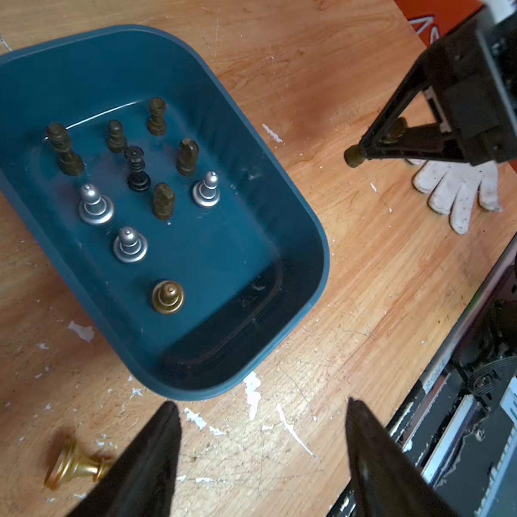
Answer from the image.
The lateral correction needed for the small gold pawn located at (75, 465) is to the left.
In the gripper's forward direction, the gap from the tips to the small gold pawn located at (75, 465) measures 0.04 m.
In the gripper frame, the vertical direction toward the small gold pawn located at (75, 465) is down.
